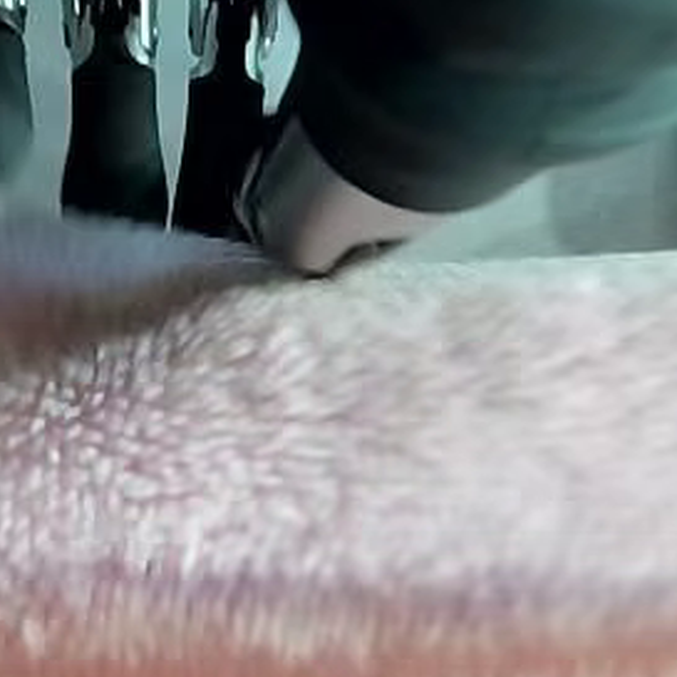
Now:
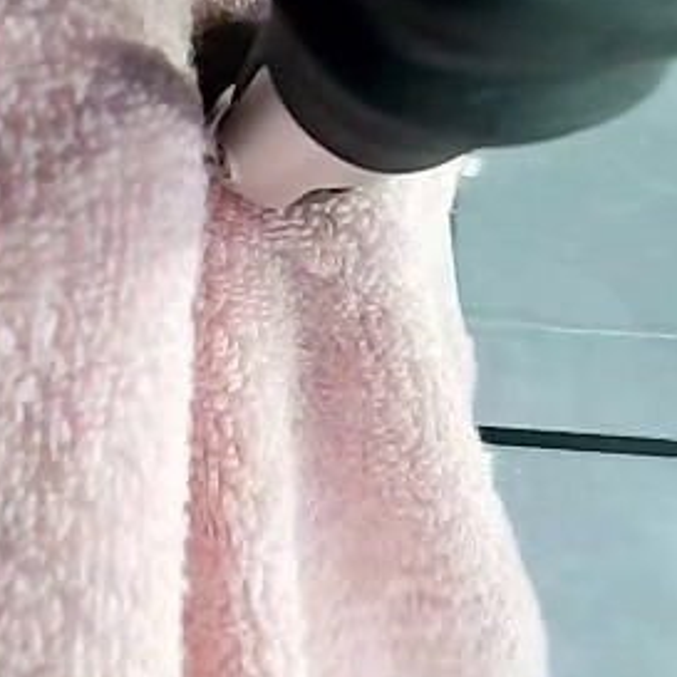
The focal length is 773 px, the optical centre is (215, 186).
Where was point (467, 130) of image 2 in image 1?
on the gripper
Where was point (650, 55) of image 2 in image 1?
on the gripper
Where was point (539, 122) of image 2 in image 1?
on the gripper
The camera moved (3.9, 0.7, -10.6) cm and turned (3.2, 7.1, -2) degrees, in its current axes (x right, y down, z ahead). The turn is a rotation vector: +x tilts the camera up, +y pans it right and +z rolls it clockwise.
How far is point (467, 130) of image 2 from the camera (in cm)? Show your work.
Same point in image 1: it moves with the camera, so can't triangulate
Estimated depth ≈ 8.4 cm
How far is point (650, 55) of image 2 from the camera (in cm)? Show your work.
Same point in image 1: it moves with the camera, so can't triangulate
Estimated depth ≈ 7.2 cm
